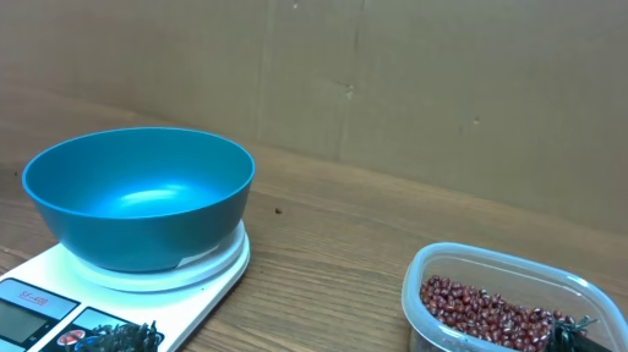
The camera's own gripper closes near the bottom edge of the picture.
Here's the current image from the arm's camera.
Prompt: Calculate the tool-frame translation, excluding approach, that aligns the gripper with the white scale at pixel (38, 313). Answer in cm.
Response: Aligning the claw with the white scale at pixel (38, 313) in the end effector's frame takes 22.4 centimeters left and 11.7 centimeters down.

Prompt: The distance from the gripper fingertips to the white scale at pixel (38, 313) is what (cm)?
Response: The white scale at pixel (38, 313) is 29.2 centimeters away.

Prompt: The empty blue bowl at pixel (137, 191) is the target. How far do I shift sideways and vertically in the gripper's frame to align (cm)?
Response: To center the empty blue bowl at pixel (137, 191) on the tool axis, the gripper moves 21.2 centimeters left and 8.0 centimeters down.

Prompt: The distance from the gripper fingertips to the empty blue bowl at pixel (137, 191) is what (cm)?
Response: The empty blue bowl at pixel (137, 191) is 36.2 centimeters away.

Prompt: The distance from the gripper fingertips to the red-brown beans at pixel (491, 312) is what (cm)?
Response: The red-brown beans at pixel (491, 312) is 25.2 centimeters away.

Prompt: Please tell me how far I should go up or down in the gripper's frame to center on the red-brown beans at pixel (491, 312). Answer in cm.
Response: The up/down move of the end effector in its own frame that lines it up with the red-brown beans at pixel (491, 312) is 14.0 centimeters down.

